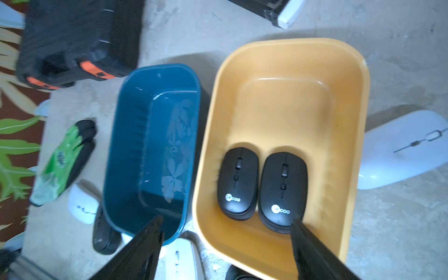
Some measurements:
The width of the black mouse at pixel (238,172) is 5.6 cm.
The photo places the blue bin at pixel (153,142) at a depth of 31.4 cm.
